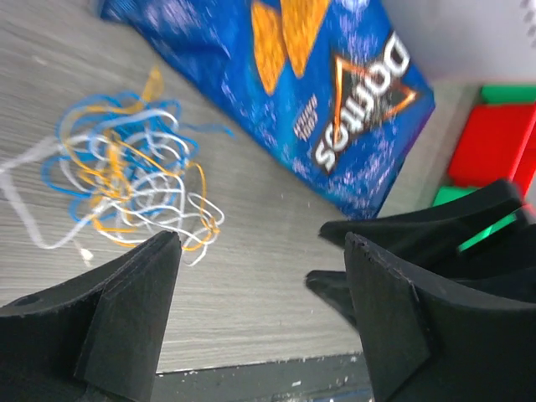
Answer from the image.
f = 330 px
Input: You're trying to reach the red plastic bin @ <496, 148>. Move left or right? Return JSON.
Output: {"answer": "right"}
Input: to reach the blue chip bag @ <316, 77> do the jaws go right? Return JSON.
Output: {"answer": true}
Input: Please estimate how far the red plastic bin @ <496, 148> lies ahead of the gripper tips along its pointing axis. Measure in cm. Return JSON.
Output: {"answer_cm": 22.2}
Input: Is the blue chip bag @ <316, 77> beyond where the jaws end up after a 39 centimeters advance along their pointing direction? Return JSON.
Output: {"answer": false}
